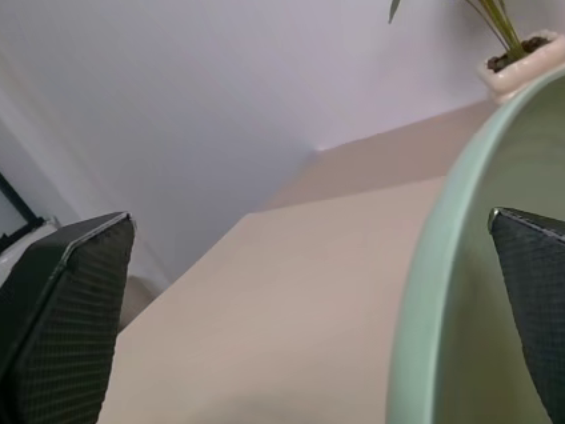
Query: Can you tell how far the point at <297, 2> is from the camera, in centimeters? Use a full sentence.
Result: The point at <297, 2> appears at a camera distance of 80.2 cm.
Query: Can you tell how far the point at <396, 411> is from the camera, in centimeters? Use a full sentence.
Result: The point at <396, 411> appears at a camera distance of 8.3 cm.
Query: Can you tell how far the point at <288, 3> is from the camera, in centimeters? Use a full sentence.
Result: The point at <288, 3> appears at a camera distance of 81.0 cm.
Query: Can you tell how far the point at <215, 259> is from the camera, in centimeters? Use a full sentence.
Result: The point at <215, 259> appears at a camera distance of 80.7 cm.
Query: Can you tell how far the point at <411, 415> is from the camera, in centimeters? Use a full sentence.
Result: The point at <411, 415> appears at a camera distance of 8.2 cm.
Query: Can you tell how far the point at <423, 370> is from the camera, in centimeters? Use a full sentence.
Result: The point at <423, 370> appears at a camera distance of 8.4 cm.
